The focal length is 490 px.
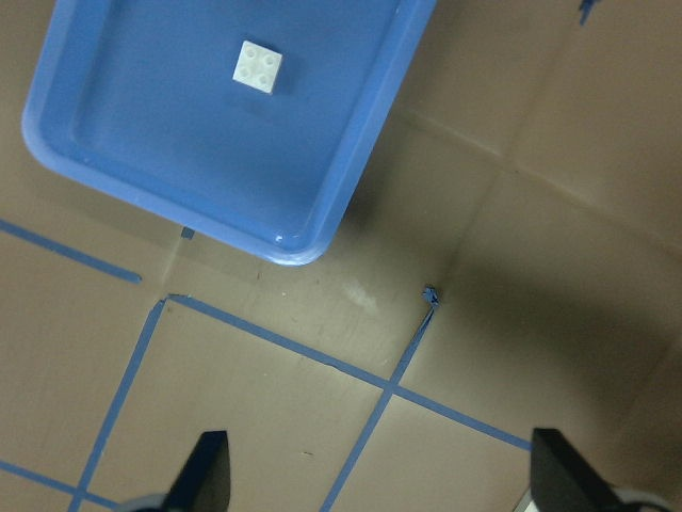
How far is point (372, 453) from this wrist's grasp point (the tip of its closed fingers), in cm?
38.3

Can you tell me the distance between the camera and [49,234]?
17.50 inches

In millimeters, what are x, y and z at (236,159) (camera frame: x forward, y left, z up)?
(437, 95, 87)

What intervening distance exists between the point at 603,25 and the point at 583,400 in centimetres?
36.2

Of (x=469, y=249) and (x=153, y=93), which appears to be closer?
(x=153, y=93)

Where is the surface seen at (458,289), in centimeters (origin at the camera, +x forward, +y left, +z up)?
(47.8, -11.1, -3.0)

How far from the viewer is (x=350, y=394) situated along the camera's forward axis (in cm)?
49.7

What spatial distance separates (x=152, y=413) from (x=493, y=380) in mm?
344

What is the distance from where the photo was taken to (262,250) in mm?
425

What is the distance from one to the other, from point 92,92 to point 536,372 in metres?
0.491

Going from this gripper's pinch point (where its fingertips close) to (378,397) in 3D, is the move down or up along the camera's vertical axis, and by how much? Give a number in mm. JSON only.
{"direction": "down", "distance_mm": 83}

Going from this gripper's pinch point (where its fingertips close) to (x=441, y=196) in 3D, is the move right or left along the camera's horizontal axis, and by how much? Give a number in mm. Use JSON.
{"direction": "right", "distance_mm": 78}

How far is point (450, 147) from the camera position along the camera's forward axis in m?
0.446

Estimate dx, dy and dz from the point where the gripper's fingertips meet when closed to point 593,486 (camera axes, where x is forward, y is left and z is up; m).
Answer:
(-0.048, -0.045, 0.005)

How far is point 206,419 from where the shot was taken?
495 mm

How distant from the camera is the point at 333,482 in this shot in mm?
520

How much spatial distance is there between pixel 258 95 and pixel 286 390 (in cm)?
28.1

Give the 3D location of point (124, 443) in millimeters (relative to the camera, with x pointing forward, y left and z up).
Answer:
(496, 221, -186)

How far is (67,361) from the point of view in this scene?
473mm

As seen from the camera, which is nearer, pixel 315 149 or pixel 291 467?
pixel 315 149

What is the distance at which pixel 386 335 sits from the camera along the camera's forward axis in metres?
0.484

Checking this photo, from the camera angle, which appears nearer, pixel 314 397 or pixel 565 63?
pixel 565 63

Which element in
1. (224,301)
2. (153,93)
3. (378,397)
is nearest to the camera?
(153,93)

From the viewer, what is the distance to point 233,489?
0.515m

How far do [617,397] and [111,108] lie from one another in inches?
22.20

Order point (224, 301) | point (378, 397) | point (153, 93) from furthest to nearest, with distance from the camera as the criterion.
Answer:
1. point (378, 397)
2. point (224, 301)
3. point (153, 93)

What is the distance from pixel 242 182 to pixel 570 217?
1.009 ft
